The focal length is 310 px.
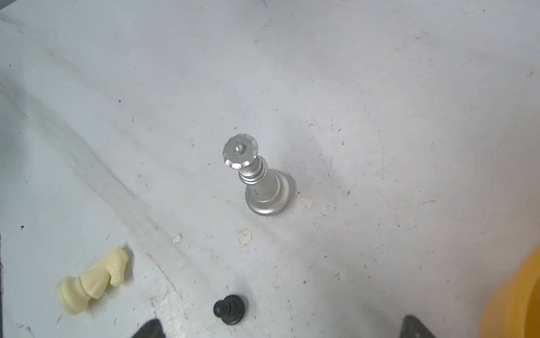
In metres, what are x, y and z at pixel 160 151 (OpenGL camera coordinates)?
(-0.088, 0.014, -0.251)

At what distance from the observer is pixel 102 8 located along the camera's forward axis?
356 millimetres

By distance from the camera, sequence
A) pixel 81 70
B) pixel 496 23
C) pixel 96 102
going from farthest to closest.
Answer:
pixel 81 70
pixel 96 102
pixel 496 23

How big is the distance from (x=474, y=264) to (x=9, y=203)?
0.347 meters

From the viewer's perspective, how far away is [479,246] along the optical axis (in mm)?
169

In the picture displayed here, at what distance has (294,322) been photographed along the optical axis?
178 mm

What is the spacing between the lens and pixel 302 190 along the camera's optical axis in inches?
8.22

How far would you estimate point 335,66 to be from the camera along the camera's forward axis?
0.800ft

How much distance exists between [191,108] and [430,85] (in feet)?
0.621

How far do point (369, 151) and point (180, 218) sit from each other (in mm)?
139

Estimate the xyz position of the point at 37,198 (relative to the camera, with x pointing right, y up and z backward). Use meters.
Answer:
(-0.193, -0.022, -0.261)

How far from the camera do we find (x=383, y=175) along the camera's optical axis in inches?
7.85

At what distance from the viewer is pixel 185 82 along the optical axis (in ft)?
0.906

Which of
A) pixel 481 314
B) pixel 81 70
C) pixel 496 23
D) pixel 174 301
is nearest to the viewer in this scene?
pixel 481 314

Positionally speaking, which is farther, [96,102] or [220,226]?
[96,102]

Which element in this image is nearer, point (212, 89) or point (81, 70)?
point (212, 89)

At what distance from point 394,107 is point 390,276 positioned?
0.359ft

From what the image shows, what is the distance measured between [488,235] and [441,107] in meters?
0.084

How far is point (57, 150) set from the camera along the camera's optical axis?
0.279m

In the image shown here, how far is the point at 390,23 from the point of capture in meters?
0.248

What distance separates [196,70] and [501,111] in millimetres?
239

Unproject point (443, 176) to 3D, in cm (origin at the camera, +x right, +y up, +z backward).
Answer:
(10.9, -0.4, -19.0)
